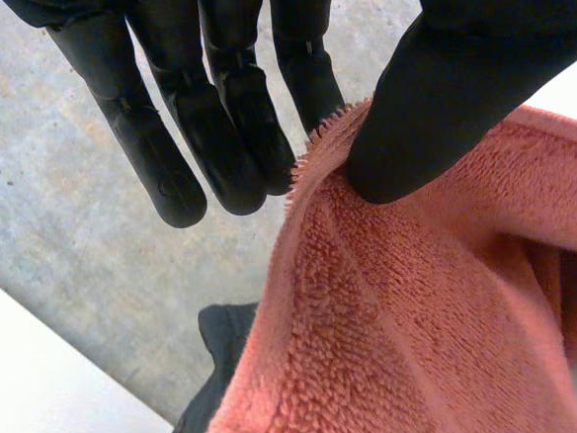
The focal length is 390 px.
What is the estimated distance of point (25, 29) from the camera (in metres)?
0.55

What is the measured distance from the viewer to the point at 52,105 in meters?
0.56

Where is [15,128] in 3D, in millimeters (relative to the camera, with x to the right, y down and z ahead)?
(-400, -129, 558)

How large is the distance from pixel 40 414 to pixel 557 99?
2.704 ft

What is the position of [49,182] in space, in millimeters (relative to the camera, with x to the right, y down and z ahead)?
(-358, -51, 573)

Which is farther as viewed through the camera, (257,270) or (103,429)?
(257,270)

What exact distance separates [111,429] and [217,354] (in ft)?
0.71

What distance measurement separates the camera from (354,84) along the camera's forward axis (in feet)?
2.13

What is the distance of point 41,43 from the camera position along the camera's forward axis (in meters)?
0.56

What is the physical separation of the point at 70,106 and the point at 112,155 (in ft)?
0.30

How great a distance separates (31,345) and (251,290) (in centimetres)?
33.1

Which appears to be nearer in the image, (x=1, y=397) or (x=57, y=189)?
(x=1, y=397)

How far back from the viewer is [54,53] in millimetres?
560

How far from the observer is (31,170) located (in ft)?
1.86

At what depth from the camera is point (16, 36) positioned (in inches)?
21.56

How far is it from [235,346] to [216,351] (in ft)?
0.10

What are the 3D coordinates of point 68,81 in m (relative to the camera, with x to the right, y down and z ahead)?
(-0.325, -0.200, 0.566)

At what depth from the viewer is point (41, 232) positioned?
578 mm

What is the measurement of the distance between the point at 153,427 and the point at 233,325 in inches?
9.27

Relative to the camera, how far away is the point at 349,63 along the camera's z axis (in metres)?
0.64
